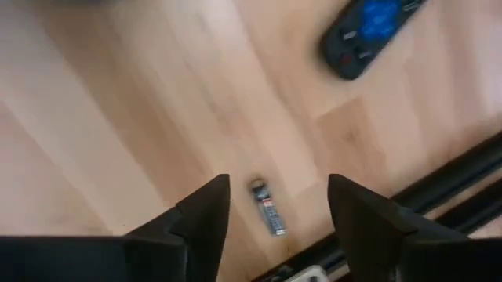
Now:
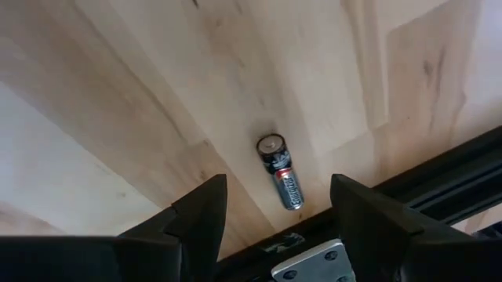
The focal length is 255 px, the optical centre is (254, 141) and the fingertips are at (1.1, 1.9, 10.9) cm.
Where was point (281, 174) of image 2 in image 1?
[263, 203]
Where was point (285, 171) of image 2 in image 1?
[266, 200]
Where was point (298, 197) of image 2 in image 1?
[279, 224]
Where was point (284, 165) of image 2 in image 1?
[265, 196]
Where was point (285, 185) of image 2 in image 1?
[268, 212]
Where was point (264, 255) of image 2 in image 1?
out of view
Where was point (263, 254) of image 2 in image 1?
out of view
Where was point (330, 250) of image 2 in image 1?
[312, 274]
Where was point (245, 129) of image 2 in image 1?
[241, 175]
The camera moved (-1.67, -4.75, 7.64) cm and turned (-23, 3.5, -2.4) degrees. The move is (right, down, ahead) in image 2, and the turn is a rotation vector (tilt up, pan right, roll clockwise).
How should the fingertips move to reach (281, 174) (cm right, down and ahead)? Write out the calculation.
Same point in image 1: (263, 203)
Lens distortion: small
Corrected for the turn = (263, 203) rotated by (23, -3.5, 2.4) degrees = (247, 99)
Shift in y = 99 − 174 = -75 px
Pixels from centre = 99 − 141 = -42 px
Depth = (focal length × move down − pixels from centre × move ahead) / shift = (255 × (-4.75) − (-42) × 7.64) / (-75) = (-1211.25 − (-320.88)) / (-75) = -890.37 / (-75) = 11.9 cm
Right of the camera = (x − centre x) × depth / focal length = (281 − 254) × 11.9 / 255 = 1.3 cm
Down from the camera = (y − centre y) × depth / focal length = (174 − 141) × 11.9 / 255 = 1.5 cm
From the fingertips = (right, down, depth) − fingertips = (1.3, 1.5, 11.9) − (1.1, 1.9, 10.9) = (0.2, -0.4, 1.0) cm
Between the fingers? maybe
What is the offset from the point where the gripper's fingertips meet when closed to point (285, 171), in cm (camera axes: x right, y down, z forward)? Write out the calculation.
Same point in image 1: (266, 200)
Lens distortion: small
Corrected for the turn = (266, 200) rotated by (23, -3.5, 2.4) degrees = (250, 96)
Shift in y = 96 − 171 = -75 px
Pixels from centre = 96 − 141 = -45 px
Depth = (focal length × move down − pixels from centre × move ahead) / shift = (255 × (-4.75) − (-45) × 7.64) / (-75) = (-1211.25 − (-343.8)) / (-75) = -867.45 / (-75) = 11.6 cm
Right of the camera = (x − centre x) × depth / focal length = (285 − 254) × 11.6 / 255 = 1.4 cm
Down from the camera = (y − centre y) × depth / focal length = (171 − 141) × 11.6 / 255 = 1.4 cm
From the fingertips = (right, down, depth) − fingertips = (1.4, 1.4, 11.6) − (1.1, 1.9, 10.9) = (0.3, -0.5, 0.7) cm
Between the fingers? maybe
